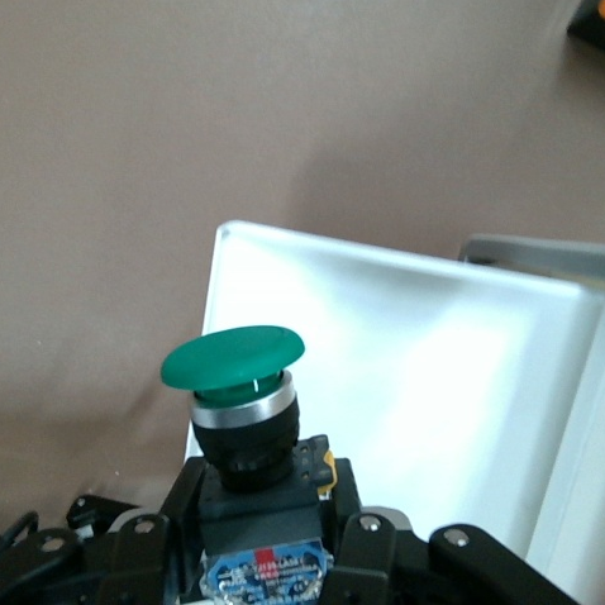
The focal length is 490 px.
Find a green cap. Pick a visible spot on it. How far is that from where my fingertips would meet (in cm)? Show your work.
Where the fingertips would meet: pixel (268, 481), depth ≈ 16.4 cm
Green cap: pixel (230, 367), depth ≈ 12.8 cm
Ahead = object depth − fingertip depth = 12.8 − 16.4 = -3.6 cm
Right of the fingertips ≈ -0.7 cm
Down from the fingertips ≈ -4.3 cm
Straight-line distance = √(ahead² + right² + down²) = √((-3.6)² + (-0.7)² + (-4.3)²) = 5.7 cm
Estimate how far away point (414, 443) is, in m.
0.261
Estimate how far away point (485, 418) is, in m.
0.259
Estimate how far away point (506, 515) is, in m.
0.269
